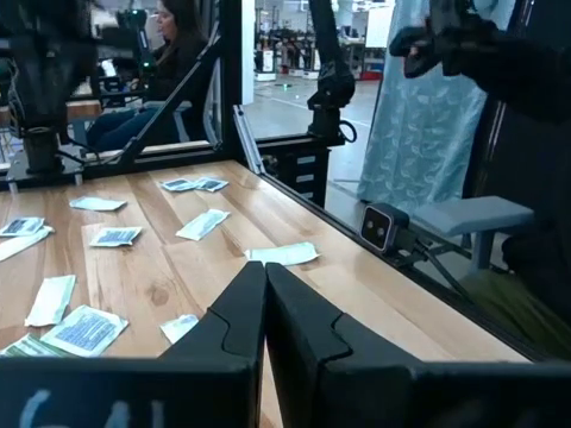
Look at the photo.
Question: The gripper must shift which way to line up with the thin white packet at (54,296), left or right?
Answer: Going by the photo, left.

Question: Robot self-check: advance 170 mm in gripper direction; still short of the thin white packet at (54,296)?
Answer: yes

